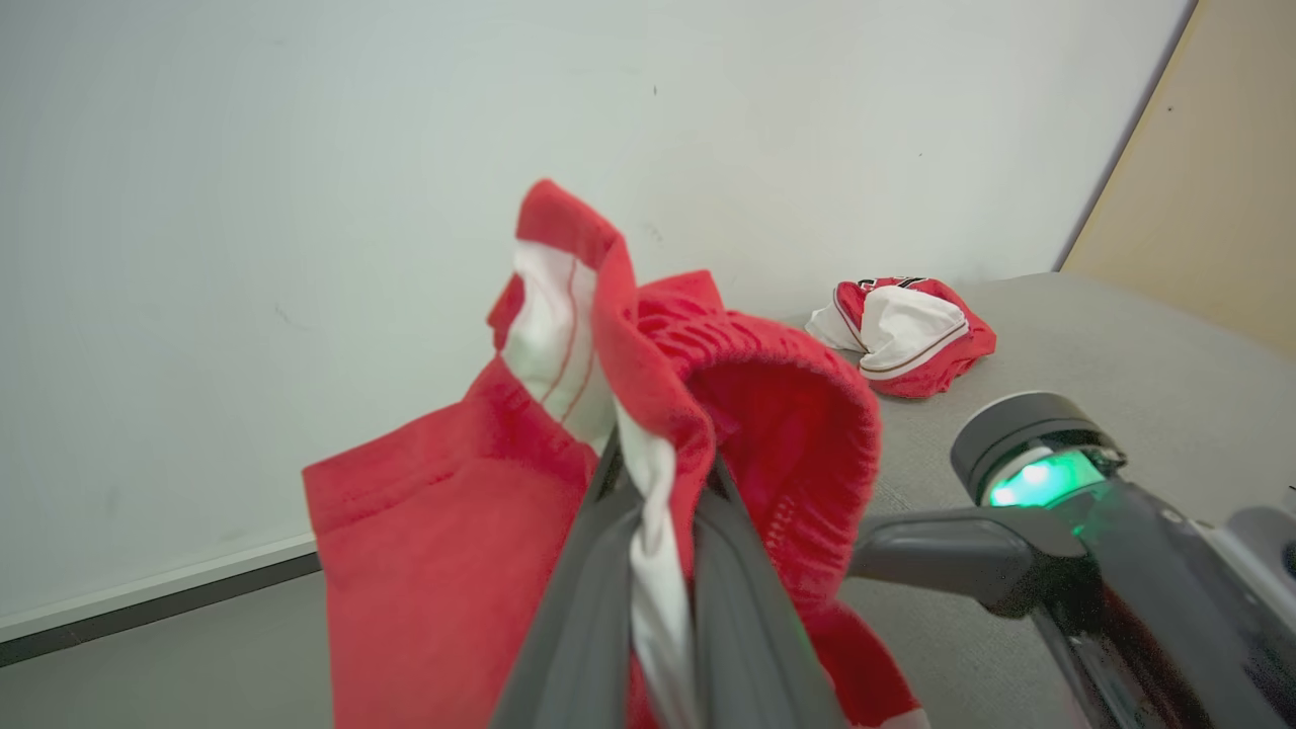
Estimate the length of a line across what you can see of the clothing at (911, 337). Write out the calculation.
Physical size ≈ 16.1 cm
Opposite edges: (845, 281), (956, 376)
Size in the image = √((956 − 845)² + (376 − 281)²) = 146 px
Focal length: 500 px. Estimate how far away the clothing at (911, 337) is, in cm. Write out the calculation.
Distance = focal length × physical size ÷ size in the image = 500 × 16.1 ÷ 146 = 55.1 cm
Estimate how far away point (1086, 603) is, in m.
0.103
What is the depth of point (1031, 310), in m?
0.729
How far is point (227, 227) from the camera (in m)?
0.435
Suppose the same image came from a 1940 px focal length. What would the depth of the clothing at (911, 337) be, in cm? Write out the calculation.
Distance = focal length × physical size ÷ size in the image = 1940 × 16.1 ÷ 146 = 213.9 cm
